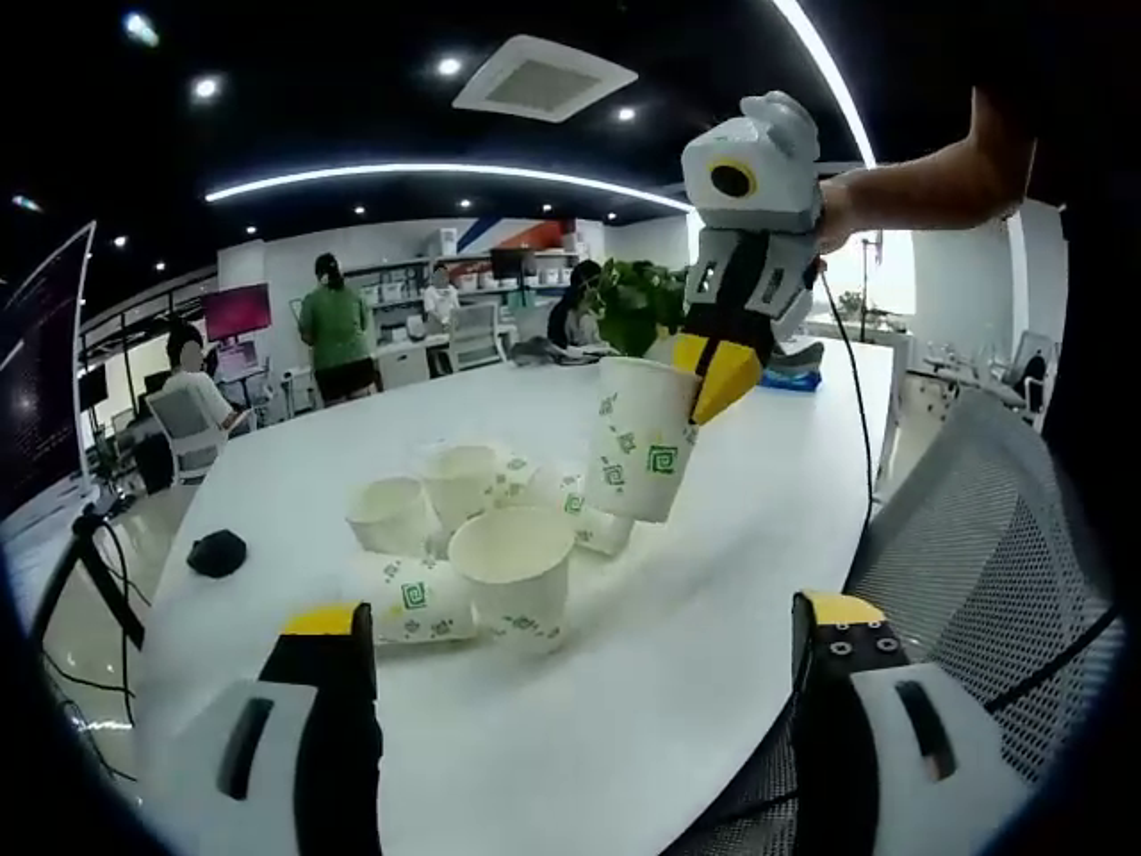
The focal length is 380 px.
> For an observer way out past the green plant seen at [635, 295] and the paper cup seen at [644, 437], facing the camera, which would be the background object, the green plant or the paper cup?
The paper cup.
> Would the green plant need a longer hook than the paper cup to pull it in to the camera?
Yes.
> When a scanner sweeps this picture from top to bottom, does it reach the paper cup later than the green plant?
Yes.
